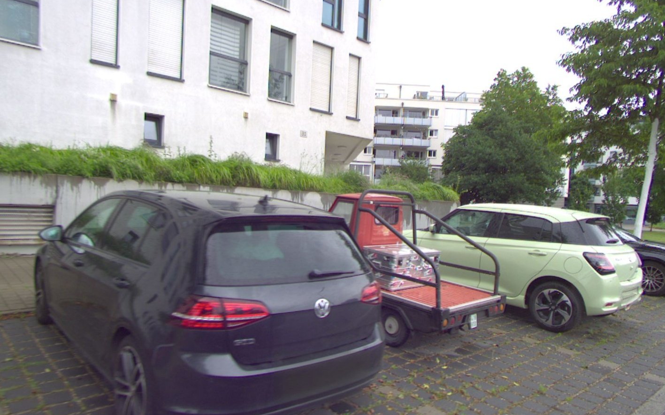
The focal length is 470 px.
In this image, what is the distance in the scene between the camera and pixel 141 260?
9.37ft

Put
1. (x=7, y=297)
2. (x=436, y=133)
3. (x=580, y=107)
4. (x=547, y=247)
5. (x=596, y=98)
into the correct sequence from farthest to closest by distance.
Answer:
(x=436, y=133) → (x=580, y=107) → (x=596, y=98) → (x=547, y=247) → (x=7, y=297)

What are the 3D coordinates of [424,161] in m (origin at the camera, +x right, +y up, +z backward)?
(11.76, 5.73, -61.04)

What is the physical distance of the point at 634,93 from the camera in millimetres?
11193

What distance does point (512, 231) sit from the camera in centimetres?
673

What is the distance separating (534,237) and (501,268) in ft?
7.12

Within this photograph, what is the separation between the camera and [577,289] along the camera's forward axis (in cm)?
570

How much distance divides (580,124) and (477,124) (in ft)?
122

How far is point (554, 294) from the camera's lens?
20.4ft

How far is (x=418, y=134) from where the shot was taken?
64.0m

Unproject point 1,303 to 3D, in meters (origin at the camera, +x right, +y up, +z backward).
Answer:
(-3.56, -1.00, -4.82)

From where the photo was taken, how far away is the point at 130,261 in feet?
9.67

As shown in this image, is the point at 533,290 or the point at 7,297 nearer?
the point at 7,297

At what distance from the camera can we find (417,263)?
522 centimetres

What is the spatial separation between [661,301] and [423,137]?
198ft

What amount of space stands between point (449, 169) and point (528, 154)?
11490 mm

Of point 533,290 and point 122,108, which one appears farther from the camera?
point 122,108

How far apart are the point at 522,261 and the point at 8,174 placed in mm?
8161

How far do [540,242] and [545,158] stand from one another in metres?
39.2

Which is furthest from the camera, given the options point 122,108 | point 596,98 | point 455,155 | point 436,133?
point 436,133

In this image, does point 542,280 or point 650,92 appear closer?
point 542,280

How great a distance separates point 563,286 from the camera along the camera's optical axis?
5.84 m

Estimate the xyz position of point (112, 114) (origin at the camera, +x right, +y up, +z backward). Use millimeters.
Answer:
(-5603, 2273, -11666)
